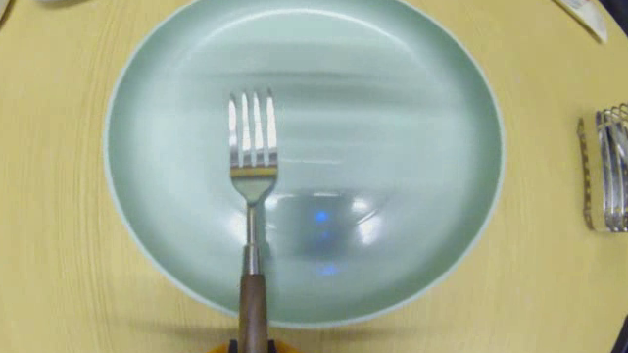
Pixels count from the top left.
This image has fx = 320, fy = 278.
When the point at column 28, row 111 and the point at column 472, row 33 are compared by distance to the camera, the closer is the point at column 28, row 111.
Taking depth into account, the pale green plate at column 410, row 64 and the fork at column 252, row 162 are 4.5 inches apart.
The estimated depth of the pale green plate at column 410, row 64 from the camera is 6.7 inches.
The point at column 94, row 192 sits 5.8 inches from the camera.
